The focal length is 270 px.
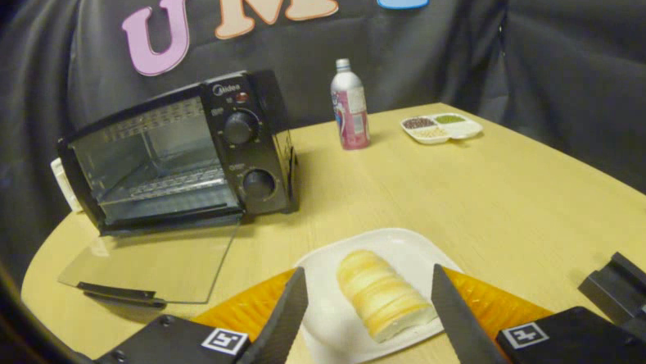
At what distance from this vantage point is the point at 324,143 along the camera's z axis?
0.614 m

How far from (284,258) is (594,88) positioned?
2.740ft

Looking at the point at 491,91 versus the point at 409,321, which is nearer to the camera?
the point at 409,321

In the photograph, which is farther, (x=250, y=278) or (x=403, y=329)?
(x=250, y=278)

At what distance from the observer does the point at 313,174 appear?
473 mm

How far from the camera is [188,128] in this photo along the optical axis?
0.482 m

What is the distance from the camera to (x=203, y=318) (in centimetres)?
8.9

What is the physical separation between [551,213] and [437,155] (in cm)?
23.7

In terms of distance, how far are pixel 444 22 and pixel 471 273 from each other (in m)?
0.780

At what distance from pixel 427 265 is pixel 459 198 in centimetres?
13.4

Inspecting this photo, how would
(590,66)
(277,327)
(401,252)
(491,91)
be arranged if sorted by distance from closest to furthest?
(277,327) → (401,252) → (590,66) → (491,91)

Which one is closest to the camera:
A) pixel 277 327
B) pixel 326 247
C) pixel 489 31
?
pixel 277 327

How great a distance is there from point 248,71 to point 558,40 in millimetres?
811

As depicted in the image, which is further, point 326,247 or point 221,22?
point 221,22

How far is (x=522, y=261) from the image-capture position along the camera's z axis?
188 millimetres

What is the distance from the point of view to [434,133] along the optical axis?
0.488 metres

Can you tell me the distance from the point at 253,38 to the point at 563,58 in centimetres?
90.4

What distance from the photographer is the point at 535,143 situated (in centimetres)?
38.9

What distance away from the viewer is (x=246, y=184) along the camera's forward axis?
30.9cm

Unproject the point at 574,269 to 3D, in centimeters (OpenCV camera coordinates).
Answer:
(22.0, 10.1, 14.9)

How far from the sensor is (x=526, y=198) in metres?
0.265

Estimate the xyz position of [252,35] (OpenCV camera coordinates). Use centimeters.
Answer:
(-22.7, -47.2, 64.9)

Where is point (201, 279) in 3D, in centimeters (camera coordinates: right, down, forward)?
(-14.7, 13.0, 27.3)
